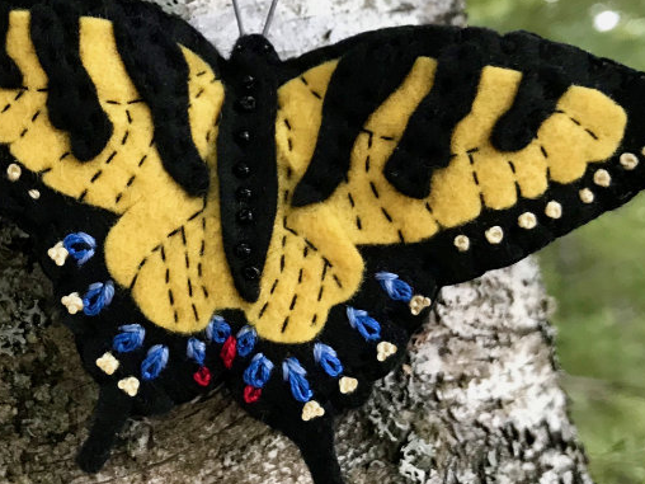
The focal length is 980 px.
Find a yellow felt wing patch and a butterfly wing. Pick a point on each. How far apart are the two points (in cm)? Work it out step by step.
Yellow felt wing patch: pixel (394, 212), depth ≈ 15.5 cm
Butterfly wing: pixel (66, 156), depth ≈ 14.9 cm
Gap in the image plane ≈ 5.2 cm
Depth gap = 15.5 − 14.9 = 0.6 cm
Straight-line distance = √(gap in the image plane² + depth gap²) = √(5.2² + 0.6²) = 5.2 cm
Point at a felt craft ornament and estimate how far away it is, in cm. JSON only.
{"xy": [255, 179], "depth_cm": 15.4}
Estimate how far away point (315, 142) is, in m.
0.157
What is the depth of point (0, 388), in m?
0.161
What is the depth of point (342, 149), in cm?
15.5
